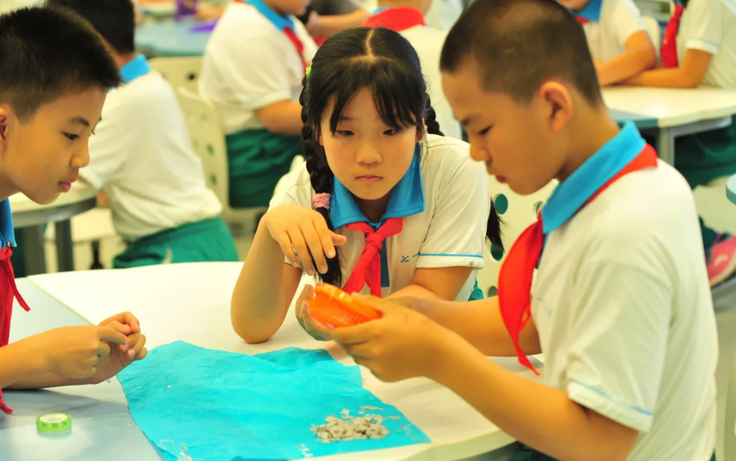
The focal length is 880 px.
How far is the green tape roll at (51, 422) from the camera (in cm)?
113.0
